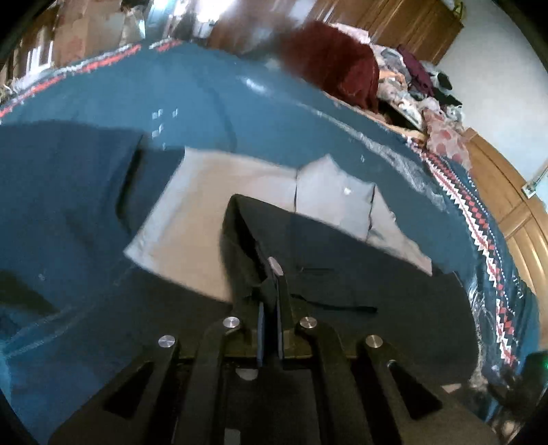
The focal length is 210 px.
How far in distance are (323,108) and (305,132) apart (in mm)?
287

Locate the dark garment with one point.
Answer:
(360,274)

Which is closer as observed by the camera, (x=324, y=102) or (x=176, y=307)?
(x=176, y=307)

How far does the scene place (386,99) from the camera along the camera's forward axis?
1.075 meters

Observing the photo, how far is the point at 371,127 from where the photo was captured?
0.729m

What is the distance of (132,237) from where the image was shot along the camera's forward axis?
13.0 cm

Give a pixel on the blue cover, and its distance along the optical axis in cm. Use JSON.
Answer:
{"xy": [205, 89], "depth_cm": 32.3}

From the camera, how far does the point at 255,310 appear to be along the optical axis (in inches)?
3.33

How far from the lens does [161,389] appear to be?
4.0cm

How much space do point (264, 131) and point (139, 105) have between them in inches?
7.75

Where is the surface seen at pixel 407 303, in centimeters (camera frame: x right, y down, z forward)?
(13.8, 7.6, 17.6)

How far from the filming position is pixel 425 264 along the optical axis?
0.921 ft

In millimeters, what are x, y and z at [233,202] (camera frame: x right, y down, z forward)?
(-34, -24, 179)

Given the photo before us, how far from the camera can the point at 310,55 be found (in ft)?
3.085

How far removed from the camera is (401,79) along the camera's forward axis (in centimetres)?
102.0

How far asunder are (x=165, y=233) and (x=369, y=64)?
1.476 meters

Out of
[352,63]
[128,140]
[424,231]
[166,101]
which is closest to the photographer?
[128,140]

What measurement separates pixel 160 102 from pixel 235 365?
33.5 centimetres

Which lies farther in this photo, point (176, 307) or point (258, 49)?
point (258, 49)
